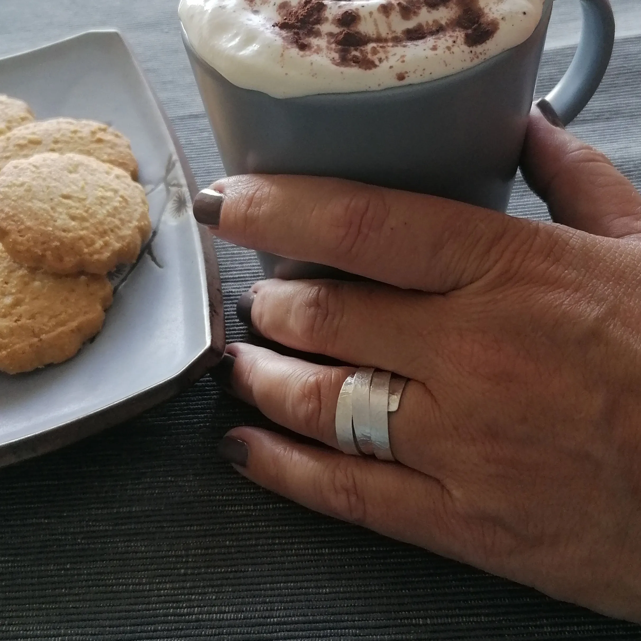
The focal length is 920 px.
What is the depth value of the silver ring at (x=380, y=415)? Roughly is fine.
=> 21 cm
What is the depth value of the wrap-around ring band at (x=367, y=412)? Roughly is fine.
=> 21 cm
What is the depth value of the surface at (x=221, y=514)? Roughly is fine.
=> 22 cm
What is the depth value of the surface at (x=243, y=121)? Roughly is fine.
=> 19 cm
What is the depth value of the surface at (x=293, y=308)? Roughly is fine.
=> 22 cm
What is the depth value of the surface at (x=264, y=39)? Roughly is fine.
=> 18 cm
